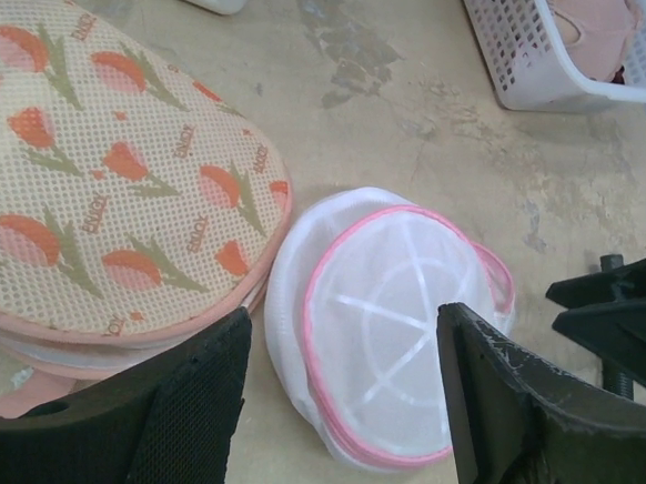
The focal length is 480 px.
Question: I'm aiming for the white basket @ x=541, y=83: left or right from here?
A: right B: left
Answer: A

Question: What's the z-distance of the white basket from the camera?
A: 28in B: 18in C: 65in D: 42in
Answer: B

